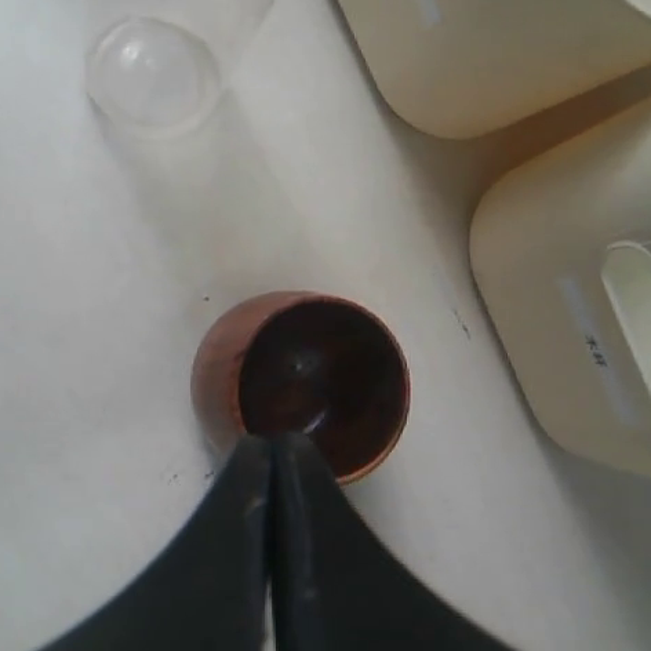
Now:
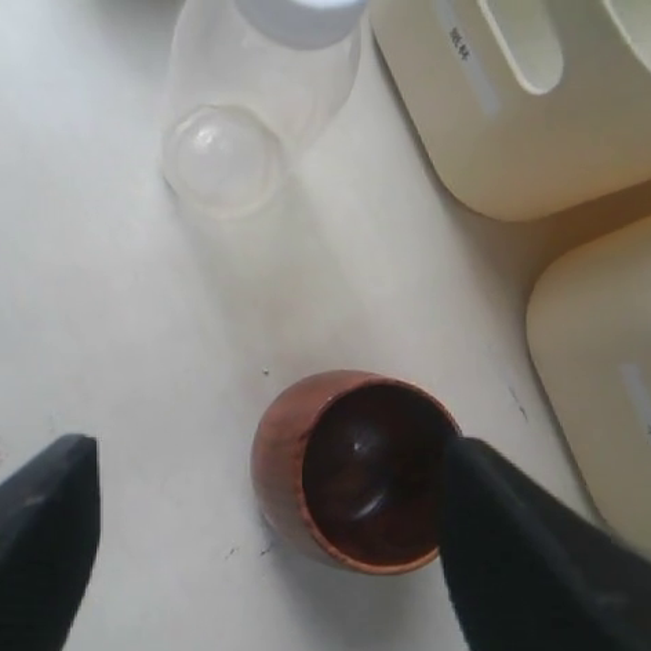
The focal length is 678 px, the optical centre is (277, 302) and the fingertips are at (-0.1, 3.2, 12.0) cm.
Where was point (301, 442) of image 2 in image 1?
[237, 361]
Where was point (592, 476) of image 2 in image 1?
[531, 387]
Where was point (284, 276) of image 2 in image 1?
[223, 199]
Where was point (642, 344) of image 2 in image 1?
[580, 255]
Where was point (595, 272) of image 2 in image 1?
[536, 187]
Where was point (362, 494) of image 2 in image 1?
[304, 413]
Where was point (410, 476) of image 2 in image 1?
[352, 393]
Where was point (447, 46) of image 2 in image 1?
out of view
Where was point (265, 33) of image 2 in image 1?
out of view
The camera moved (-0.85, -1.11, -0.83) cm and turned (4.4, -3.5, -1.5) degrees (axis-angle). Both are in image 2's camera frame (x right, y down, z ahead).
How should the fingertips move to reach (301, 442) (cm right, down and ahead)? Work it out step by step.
In image 1: (237, 361)
Lens distortion: small
With the camera's turn undone = (237, 361) rotated by (-4.4, 3.5, 1.5) degrees = (276, 413)
Parallax in y = 413 - 442 = -29 px
Pixels from centre = 413 - 302 = 111 px
Depth = (focal length * move down - pixels from centre * move ahead) / parallax = (678 * (-1.11) - 111 * (-0.83)) / (-29) = (-752.58 - (-92.13)) / (-29) = -660.45 / (-29) = 22.8 cm
Right of the camera = (x - centre x) * depth / focal length = (301 - 277) * 22.8 / 678 = 0.8 cm
Down from the camera = (y - centre y) * depth / focal length = (442 - 302) * 22.8 / 678 = 4.7 cm
Offset = (right, down, depth) - fingertips = (0.8, 4.7, 22.8) - (-0.1, 3.2, 12.0) = (0.9, 1.5, 10.8) cm
Would closing now pinch that exact spot? no
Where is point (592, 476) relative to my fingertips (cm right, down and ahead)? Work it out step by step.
In image 1: (531, 387)
Lens distortion: small, but there's too little parallax to triangulate reliably
Estimated depth: about 32.7 cm
Right of the camera: about 15.0 cm
Down from the camera: about 8.3 cm
Offset = (right, down, depth) - fingertips = (15.0, 8.3, 32.7) - (-0.1, 3.2, 12.0) = (15.1, 5.1, 20.7) cm
Would closing now pinch that exact spot? no
